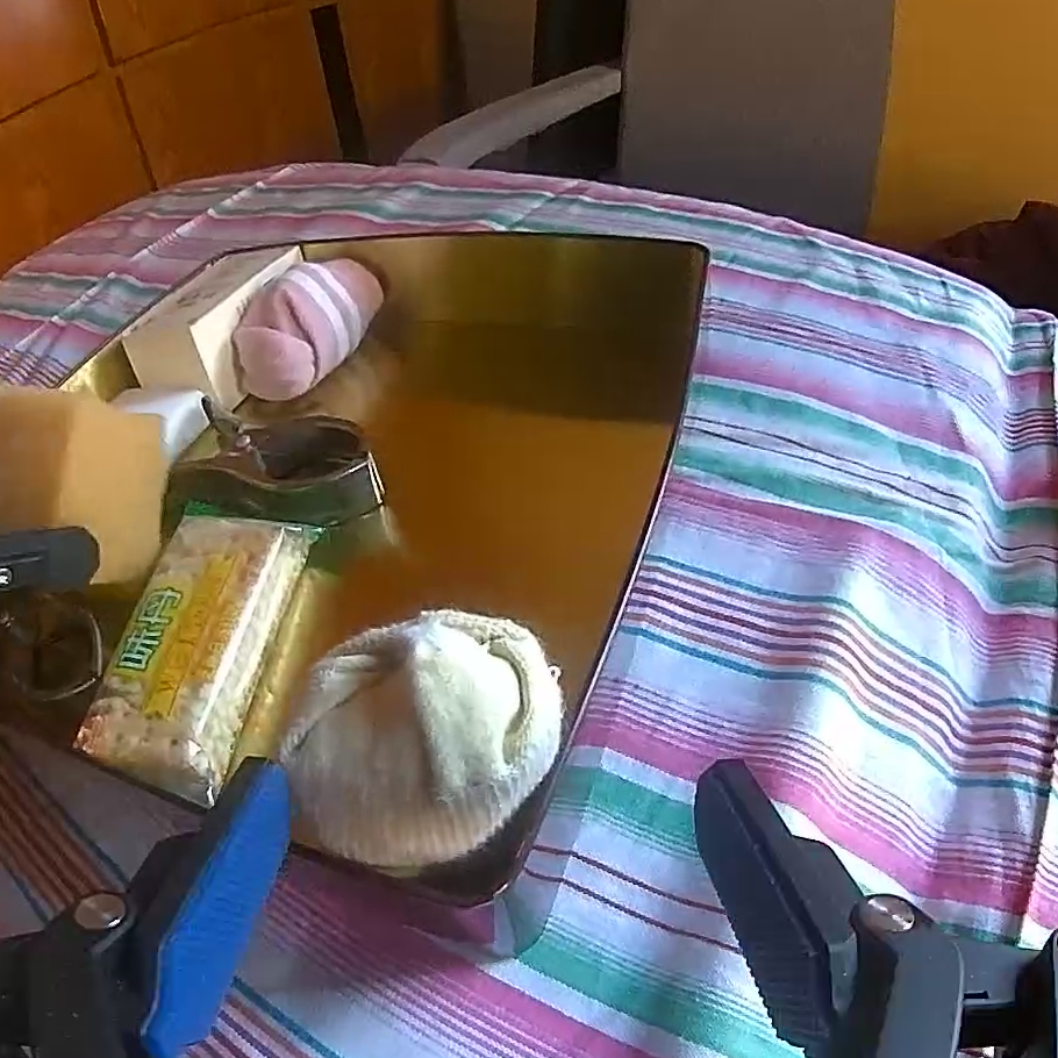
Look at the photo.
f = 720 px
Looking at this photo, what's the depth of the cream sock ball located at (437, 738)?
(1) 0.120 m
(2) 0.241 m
(1) 0.120 m
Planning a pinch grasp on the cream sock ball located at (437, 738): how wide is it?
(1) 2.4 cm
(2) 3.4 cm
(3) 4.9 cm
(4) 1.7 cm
(3) 4.9 cm
